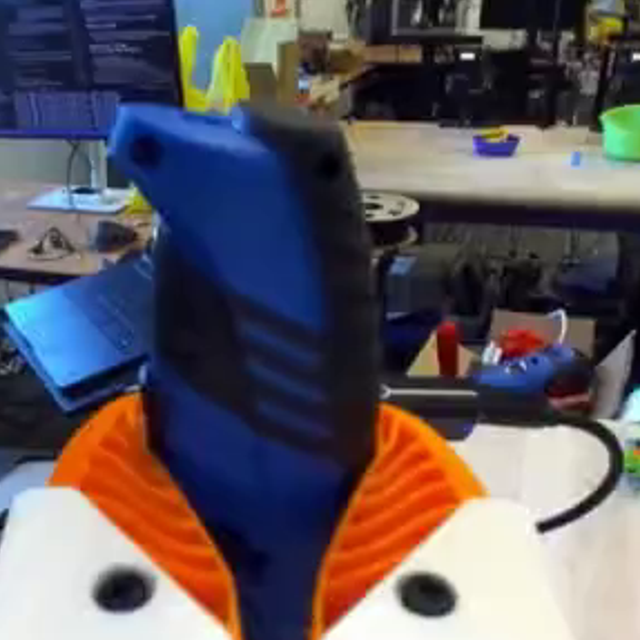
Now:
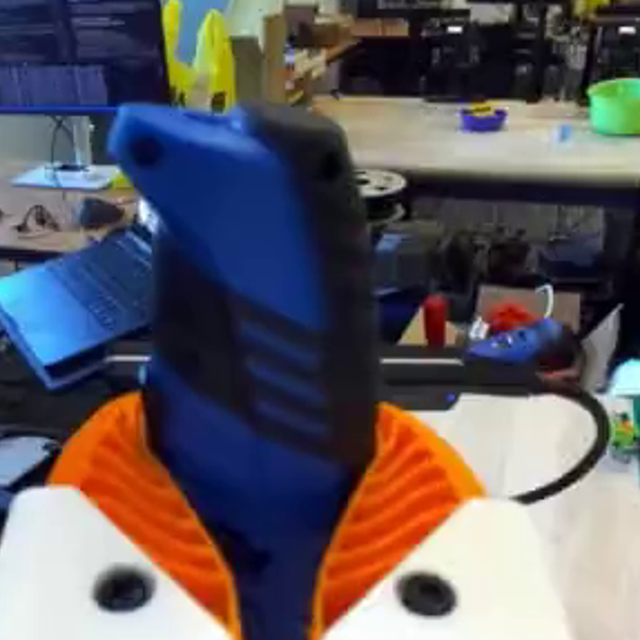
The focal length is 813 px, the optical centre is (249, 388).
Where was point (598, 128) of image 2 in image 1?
[611, 153]
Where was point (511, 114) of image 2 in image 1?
[524, 140]
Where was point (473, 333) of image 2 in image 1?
[486, 358]
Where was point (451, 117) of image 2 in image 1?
[464, 142]
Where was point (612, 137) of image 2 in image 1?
[625, 162]
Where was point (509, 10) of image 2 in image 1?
[522, 36]
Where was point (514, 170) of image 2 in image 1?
[526, 195]
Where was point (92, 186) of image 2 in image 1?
[107, 209]
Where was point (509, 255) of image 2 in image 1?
[522, 278]
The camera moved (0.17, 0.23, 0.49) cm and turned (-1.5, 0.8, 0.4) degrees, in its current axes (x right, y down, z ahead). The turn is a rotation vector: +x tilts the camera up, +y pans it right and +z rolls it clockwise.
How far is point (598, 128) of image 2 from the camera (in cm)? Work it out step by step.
In image 1: (611, 153)
Lens distortion: small
Corrected for the turn = (611, 153) rotated by (1.5, -0.8, -0.4) degrees = (599, 129)
Shift in x = 599 − 598 = 1 px, too small to triangulate
Estimated depth ≈ 256.8 cm
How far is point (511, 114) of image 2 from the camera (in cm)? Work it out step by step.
In image 1: (524, 140)
Lens distortion: small
Corrected for the turn = (524, 140) rotated by (1.5, -0.8, -0.4) degrees = (512, 116)
Shift in y = 116 − 114 = 2 px, too small to triangulate
Estimated depth ≈ 289.0 cm
